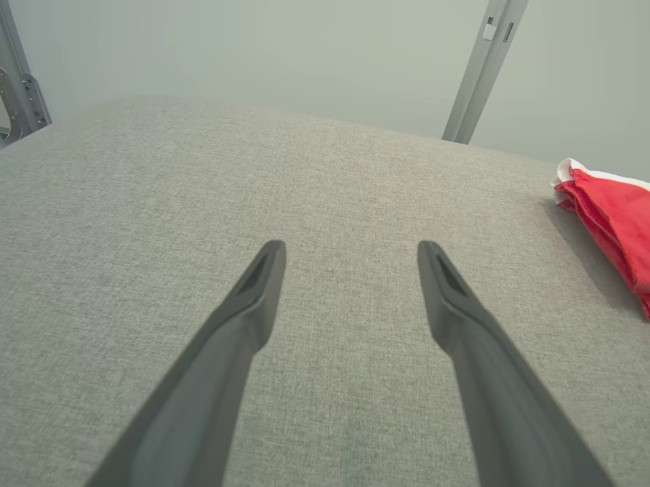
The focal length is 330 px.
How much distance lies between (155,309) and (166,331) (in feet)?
0.051

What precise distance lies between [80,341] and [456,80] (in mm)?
737

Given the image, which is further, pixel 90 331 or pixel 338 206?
pixel 338 206

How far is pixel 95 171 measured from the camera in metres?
0.264

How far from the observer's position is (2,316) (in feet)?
0.557

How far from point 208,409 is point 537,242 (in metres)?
0.277

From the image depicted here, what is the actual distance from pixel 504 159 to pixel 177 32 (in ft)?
2.044

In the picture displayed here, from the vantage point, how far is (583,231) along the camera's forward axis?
0.918ft

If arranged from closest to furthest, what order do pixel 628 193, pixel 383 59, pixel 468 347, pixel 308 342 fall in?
pixel 468 347 → pixel 308 342 → pixel 628 193 → pixel 383 59

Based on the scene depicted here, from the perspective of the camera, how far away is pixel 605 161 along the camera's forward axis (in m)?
0.705

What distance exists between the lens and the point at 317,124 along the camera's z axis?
39.0 cm

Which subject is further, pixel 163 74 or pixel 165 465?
pixel 163 74

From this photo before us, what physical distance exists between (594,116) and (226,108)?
0.731 metres

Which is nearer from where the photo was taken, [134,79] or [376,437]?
[376,437]

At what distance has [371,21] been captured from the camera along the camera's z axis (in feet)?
1.950

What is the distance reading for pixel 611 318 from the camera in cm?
21.0

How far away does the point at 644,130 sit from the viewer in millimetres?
645

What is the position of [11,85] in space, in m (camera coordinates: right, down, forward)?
(-0.649, -0.327, 0.673)

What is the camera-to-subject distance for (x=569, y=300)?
0.711ft

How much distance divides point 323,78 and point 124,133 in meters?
0.464

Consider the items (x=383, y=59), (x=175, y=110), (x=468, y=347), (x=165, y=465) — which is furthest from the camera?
(x=383, y=59)

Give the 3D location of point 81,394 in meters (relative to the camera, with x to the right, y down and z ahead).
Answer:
(-0.108, 0.067, 0.150)

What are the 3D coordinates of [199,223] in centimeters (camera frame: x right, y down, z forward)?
(-8.6, -1.4, 23.2)
